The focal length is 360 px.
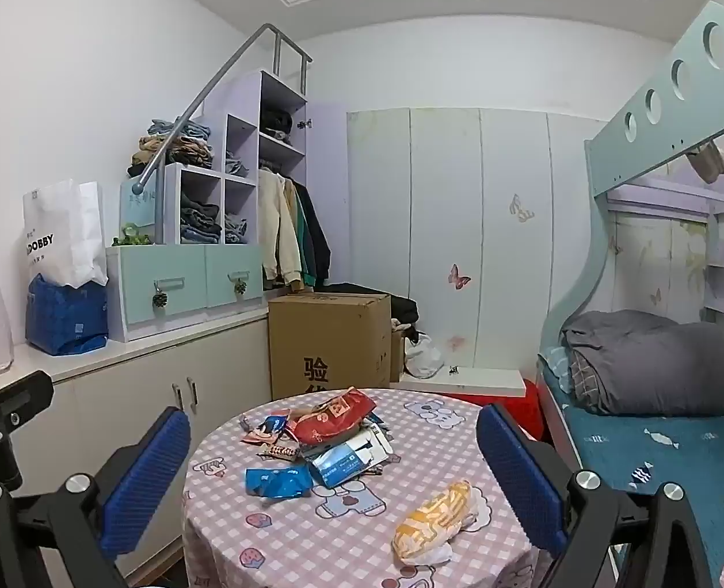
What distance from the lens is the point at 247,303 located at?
1457mm

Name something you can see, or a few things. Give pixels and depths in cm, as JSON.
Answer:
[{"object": "yellow wrapper", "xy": [433, 522], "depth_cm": 30.9}]

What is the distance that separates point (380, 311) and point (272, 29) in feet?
5.363

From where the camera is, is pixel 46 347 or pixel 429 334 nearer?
pixel 46 347

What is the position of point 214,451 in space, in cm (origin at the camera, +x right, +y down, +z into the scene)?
(-23.3, 25.2, 49.0)

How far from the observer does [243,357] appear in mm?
1292

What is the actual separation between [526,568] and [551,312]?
1.660 meters

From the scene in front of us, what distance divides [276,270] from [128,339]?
0.789 metres

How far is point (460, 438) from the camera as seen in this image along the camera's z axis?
1.808 ft

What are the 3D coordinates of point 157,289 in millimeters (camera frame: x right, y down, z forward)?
(-651, -21, 1000)

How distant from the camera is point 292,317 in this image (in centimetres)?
138.9

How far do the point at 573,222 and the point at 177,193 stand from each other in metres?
1.855

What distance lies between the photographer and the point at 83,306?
0.774 metres

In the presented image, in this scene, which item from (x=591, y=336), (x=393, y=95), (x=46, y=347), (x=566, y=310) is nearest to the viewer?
(x=46, y=347)

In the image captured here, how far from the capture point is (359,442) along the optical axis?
47.1cm

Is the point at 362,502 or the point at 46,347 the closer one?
the point at 362,502

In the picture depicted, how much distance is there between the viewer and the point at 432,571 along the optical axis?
0.270 meters

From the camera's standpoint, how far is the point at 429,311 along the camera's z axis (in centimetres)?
193.0
